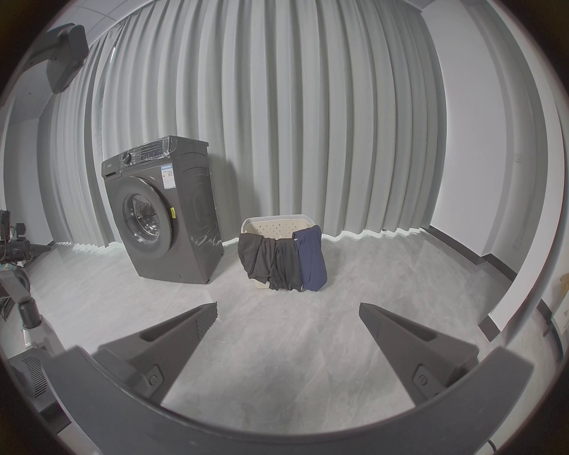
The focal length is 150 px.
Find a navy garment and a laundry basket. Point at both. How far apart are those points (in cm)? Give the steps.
Navy garment: pixel (309, 244), depth ≈ 72.3 cm
Laundry basket: pixel (281, 226), depth ≈ 97.4 cm
Offset across the image ≈ 15.9 cm
Depth offset = 97.4 - 72.3 = 25.1 cm
Total distance = √(offset across the image² + depth offset²) = √(15.9² + 25.1²) = 29.7 cm
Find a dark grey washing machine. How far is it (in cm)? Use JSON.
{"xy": [158, 184], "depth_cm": 59.9}
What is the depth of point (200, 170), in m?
0.830
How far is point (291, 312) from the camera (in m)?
0.710
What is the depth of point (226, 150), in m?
1.071
